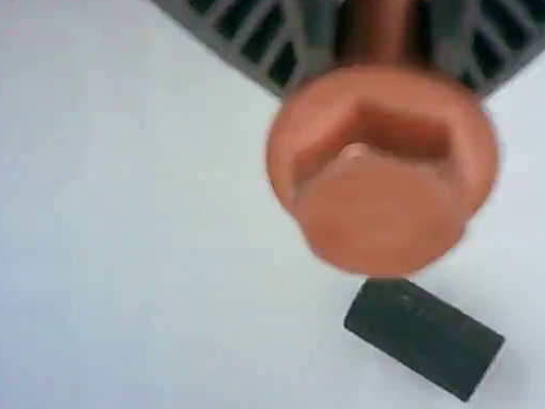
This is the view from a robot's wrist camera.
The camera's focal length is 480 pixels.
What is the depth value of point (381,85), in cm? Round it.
about 7 cm
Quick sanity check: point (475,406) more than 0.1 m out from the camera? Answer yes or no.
yes
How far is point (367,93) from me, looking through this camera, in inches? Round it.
about 3 in
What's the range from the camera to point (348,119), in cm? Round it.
about 7 cm
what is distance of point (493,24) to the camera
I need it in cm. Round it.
about 9 cm
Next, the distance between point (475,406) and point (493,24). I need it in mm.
about 269 mm
